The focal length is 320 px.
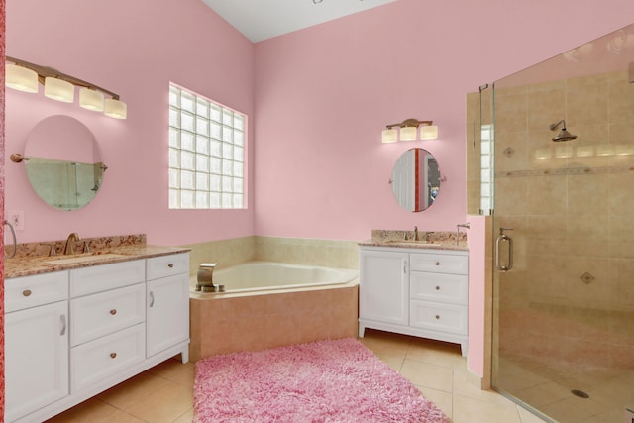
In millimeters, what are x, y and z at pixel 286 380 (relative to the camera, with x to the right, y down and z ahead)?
(-194, 1089, 2070)

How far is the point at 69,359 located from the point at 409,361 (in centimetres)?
216

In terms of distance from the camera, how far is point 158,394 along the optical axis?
6.49 feet

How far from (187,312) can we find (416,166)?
2413 mm

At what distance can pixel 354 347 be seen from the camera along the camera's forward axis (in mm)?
2594

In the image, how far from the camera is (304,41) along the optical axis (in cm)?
369

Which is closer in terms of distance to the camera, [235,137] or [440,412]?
[440,412]

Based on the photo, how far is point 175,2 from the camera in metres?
2.96

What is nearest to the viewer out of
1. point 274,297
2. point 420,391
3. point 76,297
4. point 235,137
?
point 76,297

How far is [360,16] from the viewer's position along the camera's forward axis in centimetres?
343

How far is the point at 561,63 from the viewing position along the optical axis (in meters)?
2.06

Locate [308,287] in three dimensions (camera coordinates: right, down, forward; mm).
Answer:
(-71, 646, 2727)

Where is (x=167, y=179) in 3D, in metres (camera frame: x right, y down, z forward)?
(-1.35, -0.29, 2.91)

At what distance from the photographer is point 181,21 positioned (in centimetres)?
301

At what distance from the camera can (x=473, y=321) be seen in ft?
7.17

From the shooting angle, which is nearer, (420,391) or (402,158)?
(420,391)

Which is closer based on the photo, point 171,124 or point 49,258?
point 49,258

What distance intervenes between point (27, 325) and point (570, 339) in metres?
3.07

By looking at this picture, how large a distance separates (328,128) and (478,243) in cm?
205

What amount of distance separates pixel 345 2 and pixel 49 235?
326cm

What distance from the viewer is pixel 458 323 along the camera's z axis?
257cm

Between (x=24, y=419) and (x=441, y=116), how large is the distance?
354 centimetres

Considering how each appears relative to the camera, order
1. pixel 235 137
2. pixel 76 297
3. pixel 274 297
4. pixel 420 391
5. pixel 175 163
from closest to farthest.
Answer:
pixel 76 297 < pixel 420 391 < pixel 274 297 < pixel 175 163 < pixel 235 137
